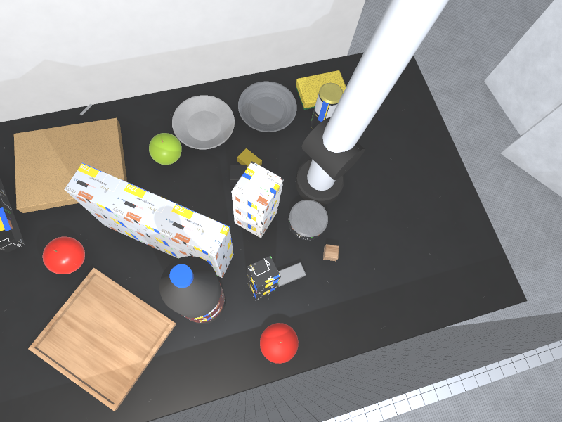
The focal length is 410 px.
Does the can near (308, 219) or the bottle near (192, 290) sit farther from the camera?
Answer: The can
Does the box near (263, 277) or the plate near (203, 122) sit farther from the camera?
Answer: The plate
Does the spot at (539, 49) or the spot at (174, 321) sit farther from the camera?
Answer: The spot at (539, 49)
Does the spot at (277, 389) or the spot at (139, 358) sit farther from the camera?
Answer: The spot at (277, 389)
Does the spot at (122, 216) or the spot at (24, 197) sit farther from the camera?
Answer: The spot at (24, 197)
What's the z-distance of the spot at (329, 159) from the camera in meters? Round it.
Answer: 0.76 m
Quick check: how far is the plate near (203, 122) from the bottle near (192, 290) in meters? Round it.
Answer: 0.52 m
